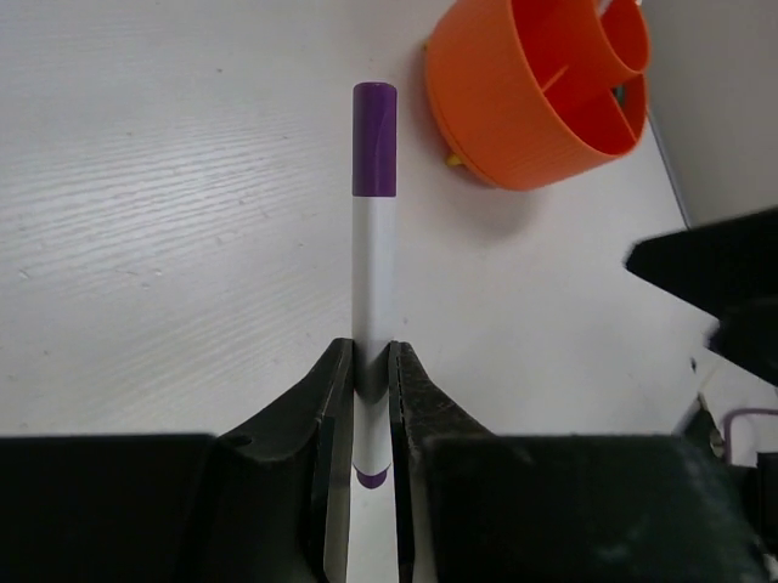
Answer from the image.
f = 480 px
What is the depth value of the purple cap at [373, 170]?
12.5 centimeters
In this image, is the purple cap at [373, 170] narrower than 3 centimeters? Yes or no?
yes
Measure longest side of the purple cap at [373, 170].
2.8 centimeters
